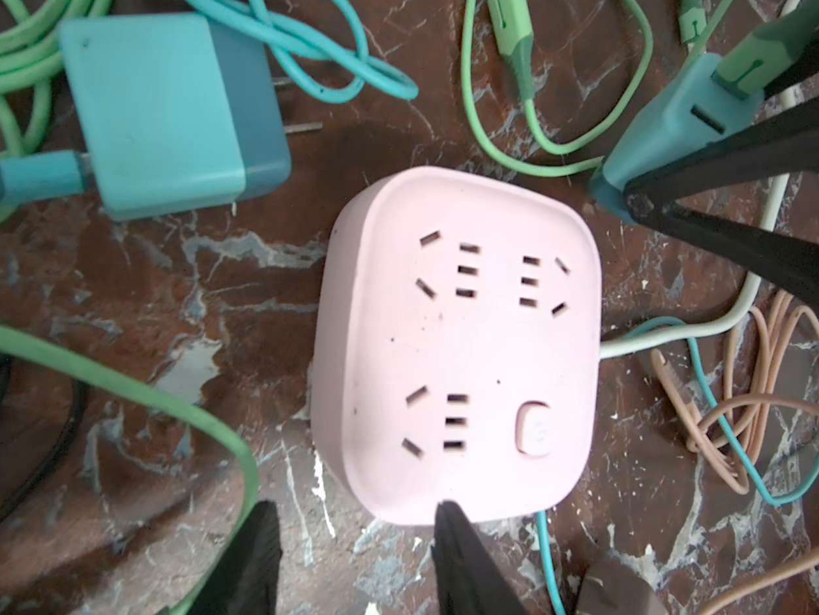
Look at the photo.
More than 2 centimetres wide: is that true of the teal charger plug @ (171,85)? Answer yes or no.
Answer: yes
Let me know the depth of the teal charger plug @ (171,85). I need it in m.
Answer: 0.102 metres
